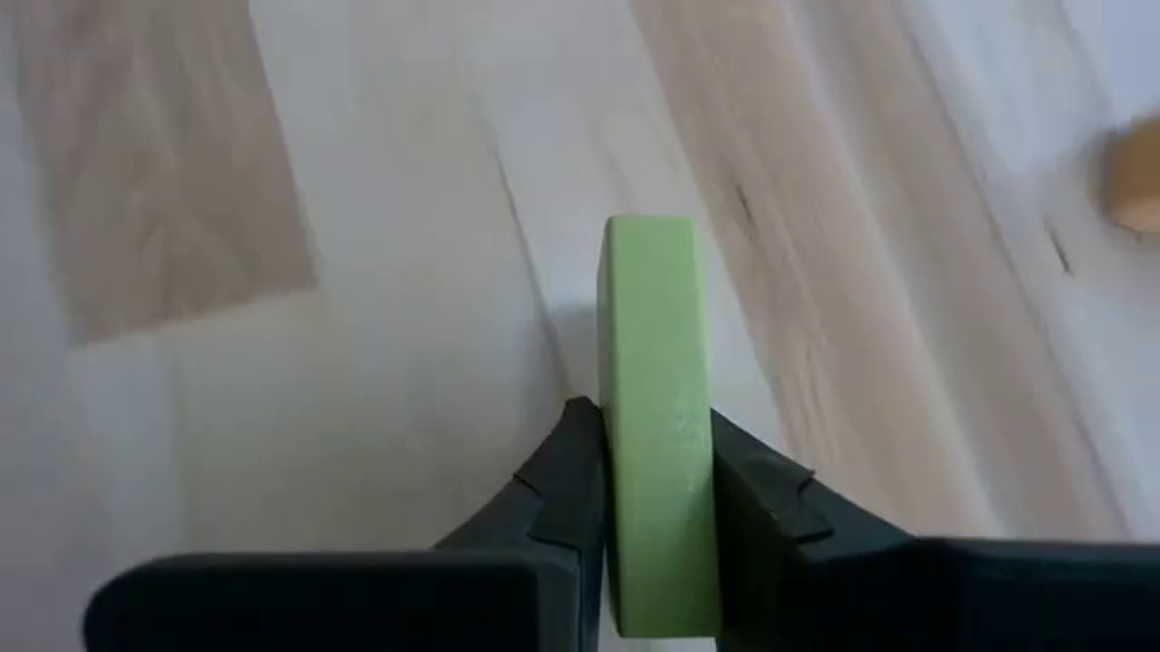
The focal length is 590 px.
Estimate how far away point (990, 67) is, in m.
0.165
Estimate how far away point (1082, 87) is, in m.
0.169
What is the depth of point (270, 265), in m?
0.123
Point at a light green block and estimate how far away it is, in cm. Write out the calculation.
Location: (655, 364)
Edges: (607, 429), (709, 424)
Span in the image = sqrt((709 - 607)**2 + (429 - 424)**2) = 102 px
True span ~ 1.5 cm
Distance = focal length * true span / span in the image = 590 * 1.5 / 102 = 8.7 cm
